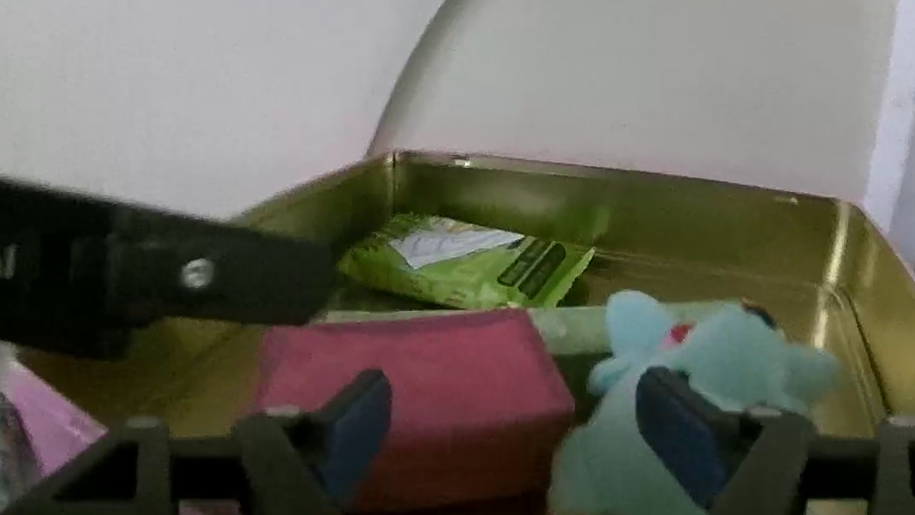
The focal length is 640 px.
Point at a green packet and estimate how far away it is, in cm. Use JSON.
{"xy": [437, 260], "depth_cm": 35.5}
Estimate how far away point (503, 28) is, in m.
0.392
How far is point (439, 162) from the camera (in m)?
0.401
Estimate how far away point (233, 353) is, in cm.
28.5
